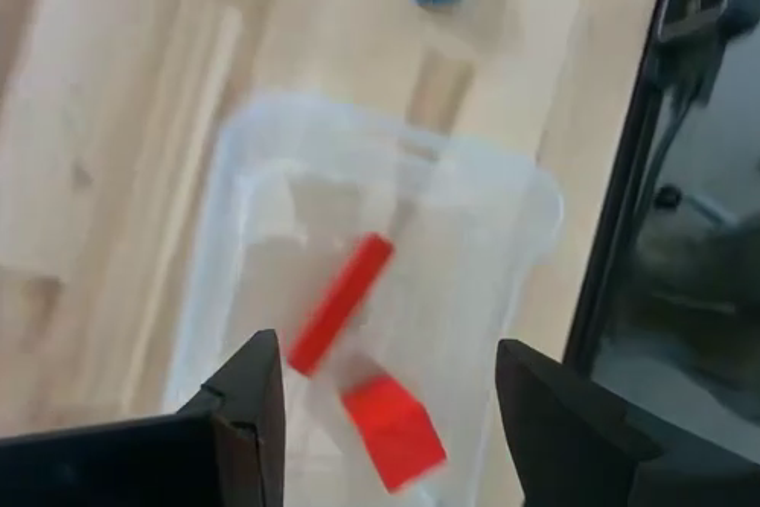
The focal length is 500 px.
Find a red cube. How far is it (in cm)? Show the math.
Pixel: (389, 416)
Edge pixels: (365, 444), (426, 412)
Span in the image = sqrt((426 - 365)^2 + (444 - 412)^2) = 69 px
Real span: about 2.9 cm
Distance = focal length * real span / span in the image = 500 * 2.9 / 69 = 21.0 cm
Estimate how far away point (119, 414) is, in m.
0.244
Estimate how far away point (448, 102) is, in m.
0.278
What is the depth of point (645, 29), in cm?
30.7
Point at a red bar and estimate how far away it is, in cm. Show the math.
Pixel: (364, 265)
Edge pixels: (296, 369), (383, 238)
Span in the image = sqrt((383 - 296)^2 + (369 - 238)^2) = 157 px
Real span: about 7.5 cm
Distance = focal length * real span / span in the image = 500 * 7.5 / 157 = 23.9 cm
